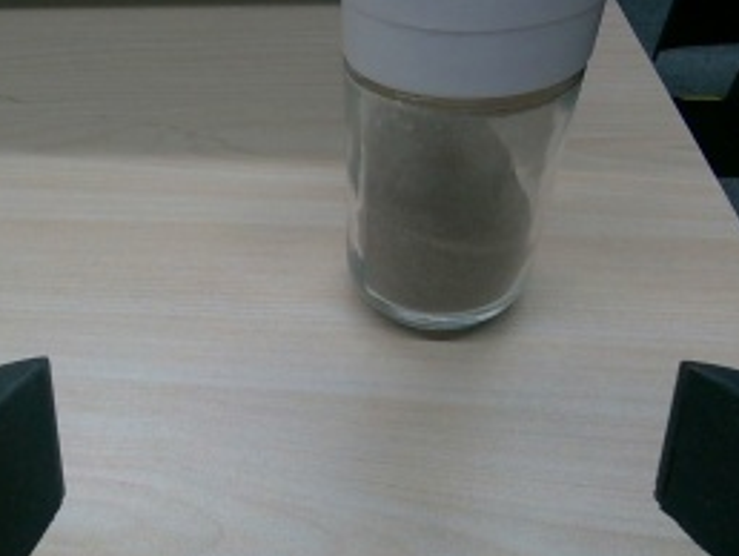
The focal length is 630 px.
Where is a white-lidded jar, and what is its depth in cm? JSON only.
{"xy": [468, 58], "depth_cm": 12.4}
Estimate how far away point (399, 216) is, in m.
0.153
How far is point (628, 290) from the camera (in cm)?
18.7
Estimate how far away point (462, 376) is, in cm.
16.8
